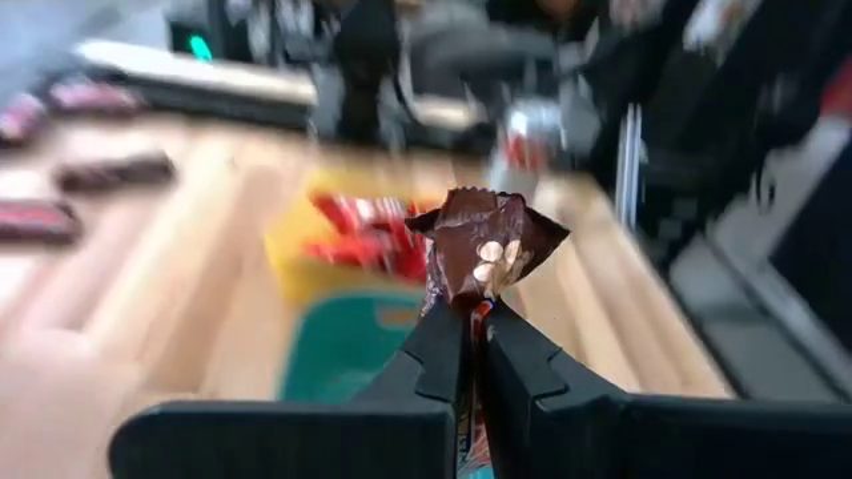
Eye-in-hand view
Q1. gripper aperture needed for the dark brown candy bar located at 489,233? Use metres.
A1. Just about 0.028 m.

